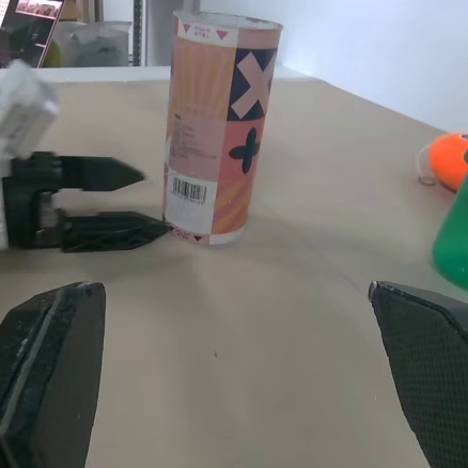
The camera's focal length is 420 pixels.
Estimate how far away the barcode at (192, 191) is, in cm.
30.0
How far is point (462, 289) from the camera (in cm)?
28.3
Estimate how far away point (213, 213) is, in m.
0.288
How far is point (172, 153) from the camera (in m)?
0.284
